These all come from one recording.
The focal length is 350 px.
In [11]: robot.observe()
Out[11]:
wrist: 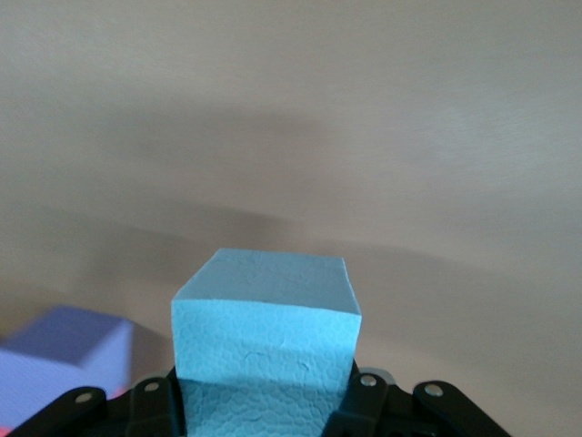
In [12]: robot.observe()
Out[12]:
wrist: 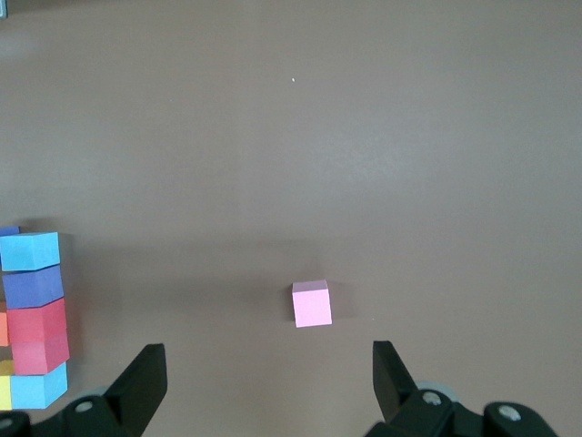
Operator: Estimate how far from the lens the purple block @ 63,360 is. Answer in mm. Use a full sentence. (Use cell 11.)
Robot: The range from the camera to the purple block @ 63,360 is 218mm.
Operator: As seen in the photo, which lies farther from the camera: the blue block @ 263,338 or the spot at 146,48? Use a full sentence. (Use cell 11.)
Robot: Between the blue block @ 263,338 and the spot at 146,48, the one lying at greater depth is the spot at 146,48.
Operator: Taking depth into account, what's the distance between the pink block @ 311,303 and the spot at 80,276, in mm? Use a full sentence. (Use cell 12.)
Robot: The segment joining the pink block @ 311,303 and the spot at 80,276 has a length of 438mm.
